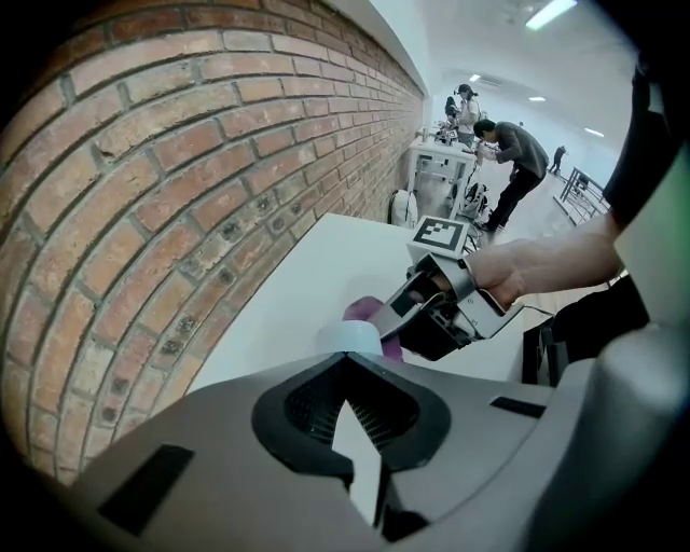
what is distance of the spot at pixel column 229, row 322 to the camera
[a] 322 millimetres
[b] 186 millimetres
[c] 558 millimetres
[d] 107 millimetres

a

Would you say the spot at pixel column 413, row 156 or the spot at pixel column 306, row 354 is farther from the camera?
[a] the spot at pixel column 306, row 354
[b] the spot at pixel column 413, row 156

b

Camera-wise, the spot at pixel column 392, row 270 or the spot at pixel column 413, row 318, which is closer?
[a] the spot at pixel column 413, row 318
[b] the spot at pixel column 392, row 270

a

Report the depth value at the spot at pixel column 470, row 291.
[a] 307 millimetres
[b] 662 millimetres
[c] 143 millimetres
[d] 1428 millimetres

c

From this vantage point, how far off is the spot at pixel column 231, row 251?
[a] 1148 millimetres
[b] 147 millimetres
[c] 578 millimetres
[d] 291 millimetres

d

